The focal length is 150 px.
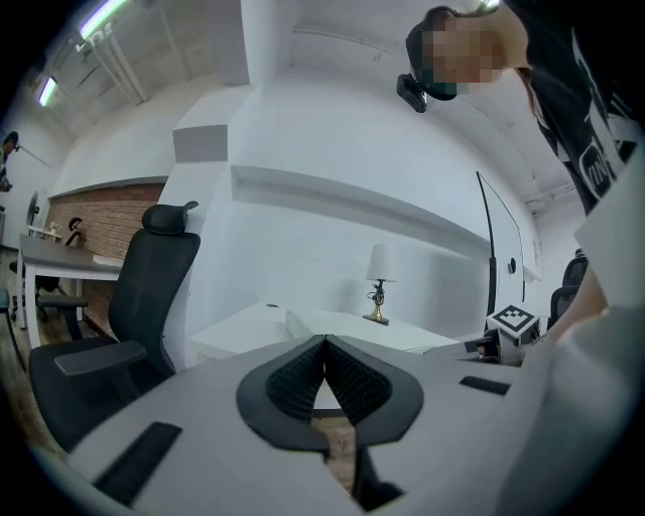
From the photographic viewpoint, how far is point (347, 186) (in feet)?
2.773

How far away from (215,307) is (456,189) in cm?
200.2

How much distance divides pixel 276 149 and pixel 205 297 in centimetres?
94.4

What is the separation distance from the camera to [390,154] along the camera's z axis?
916 millimetres

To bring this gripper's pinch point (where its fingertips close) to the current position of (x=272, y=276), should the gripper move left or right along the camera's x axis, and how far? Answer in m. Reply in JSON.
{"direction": "left", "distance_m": 0.296}

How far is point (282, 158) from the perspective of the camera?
77.6 cm

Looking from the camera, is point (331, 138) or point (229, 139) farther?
point (331, 138)

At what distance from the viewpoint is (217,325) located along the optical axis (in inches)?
14.00

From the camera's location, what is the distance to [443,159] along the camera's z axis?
1.045 meters

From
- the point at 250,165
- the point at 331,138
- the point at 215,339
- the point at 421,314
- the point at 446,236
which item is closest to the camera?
the point at 215,339

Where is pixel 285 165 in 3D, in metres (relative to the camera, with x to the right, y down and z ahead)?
(-0.211, -0.526, 0.773)

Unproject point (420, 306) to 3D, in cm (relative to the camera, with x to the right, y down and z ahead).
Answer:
(71.0, 35.5, 96.9)

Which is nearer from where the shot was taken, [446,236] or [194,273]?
[194,273]

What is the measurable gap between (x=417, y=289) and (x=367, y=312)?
428mm

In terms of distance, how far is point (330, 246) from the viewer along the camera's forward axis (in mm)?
918

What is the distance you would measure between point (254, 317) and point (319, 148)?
97.9 centimetres

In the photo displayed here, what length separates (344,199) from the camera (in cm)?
97.3

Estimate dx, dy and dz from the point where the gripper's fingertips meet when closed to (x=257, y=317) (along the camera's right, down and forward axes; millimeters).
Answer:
(-244, 162, 392)

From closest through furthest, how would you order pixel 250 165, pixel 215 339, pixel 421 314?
pixel 215 339
pixel 250 165
pixel 421 314

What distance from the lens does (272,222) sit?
0.882 m

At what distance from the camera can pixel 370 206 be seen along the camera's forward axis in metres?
0.997

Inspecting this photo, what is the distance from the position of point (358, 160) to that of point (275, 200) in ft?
1.908

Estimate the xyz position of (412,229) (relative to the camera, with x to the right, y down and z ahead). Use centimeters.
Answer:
(67.4, -21.9, 103.8)

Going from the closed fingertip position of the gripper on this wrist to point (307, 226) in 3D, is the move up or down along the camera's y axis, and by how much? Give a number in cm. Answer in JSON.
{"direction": "up", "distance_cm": 24.9}

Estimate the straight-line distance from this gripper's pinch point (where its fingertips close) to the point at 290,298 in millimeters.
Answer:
777

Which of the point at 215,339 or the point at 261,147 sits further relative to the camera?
the point at 261,147

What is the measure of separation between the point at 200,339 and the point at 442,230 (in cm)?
158.8
